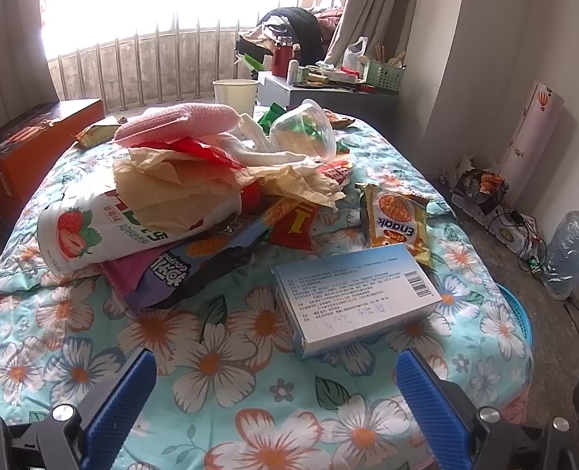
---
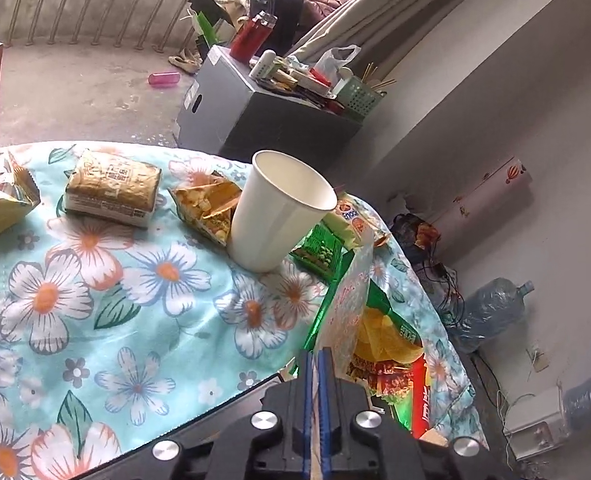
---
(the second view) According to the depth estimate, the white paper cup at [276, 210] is 22.0 centimetres from the camera.
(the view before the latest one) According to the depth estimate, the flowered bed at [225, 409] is 17.0 centimetres from the camera.
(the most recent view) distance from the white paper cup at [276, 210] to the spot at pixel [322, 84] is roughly 97.5 centimetres
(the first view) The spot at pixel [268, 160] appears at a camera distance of 28.6 centimetres.
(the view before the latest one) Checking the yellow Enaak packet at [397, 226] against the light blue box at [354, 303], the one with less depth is the light blue box.
